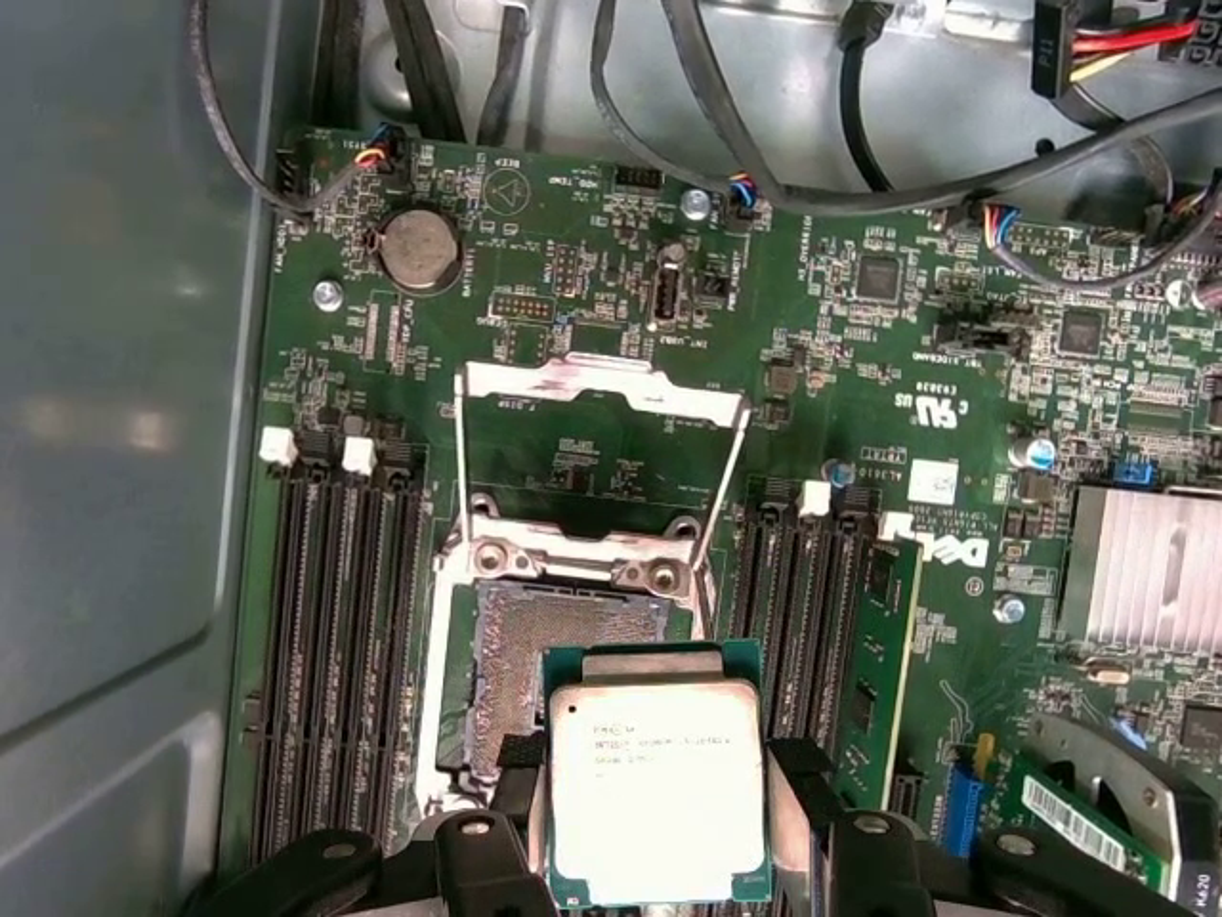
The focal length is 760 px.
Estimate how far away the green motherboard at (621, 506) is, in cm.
20.9
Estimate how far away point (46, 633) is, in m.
0.134
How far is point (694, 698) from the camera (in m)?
0.142
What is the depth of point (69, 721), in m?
0.143
